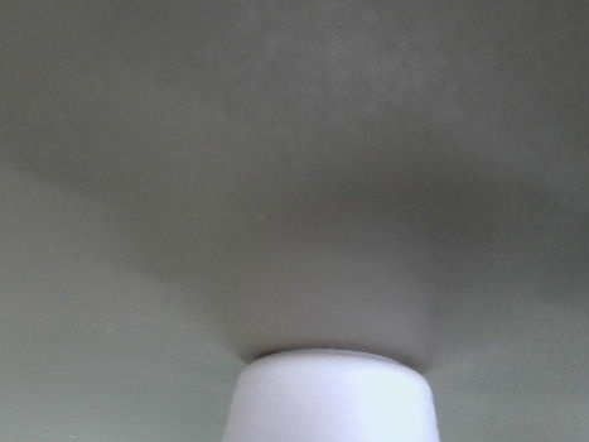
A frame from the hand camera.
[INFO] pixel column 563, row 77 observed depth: 6.0cm
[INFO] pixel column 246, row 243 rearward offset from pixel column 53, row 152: 2.2cm
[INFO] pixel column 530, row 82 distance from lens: 6.1cm
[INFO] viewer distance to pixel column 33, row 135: 7.6cm
